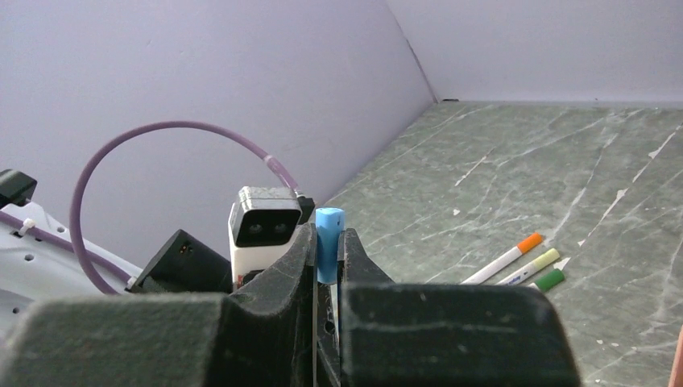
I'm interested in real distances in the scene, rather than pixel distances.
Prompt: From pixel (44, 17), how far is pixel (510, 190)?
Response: The vector from pixel (44, 17) to pixel (510, 190) has a length of 76.2 centimetres.

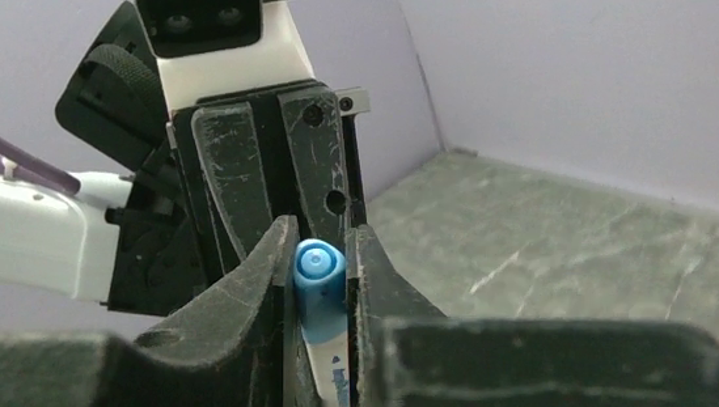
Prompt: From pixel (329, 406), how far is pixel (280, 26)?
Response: The vector from pixel (329, 406) to pixel (280, 26) has a length of 13.5 centimetres.

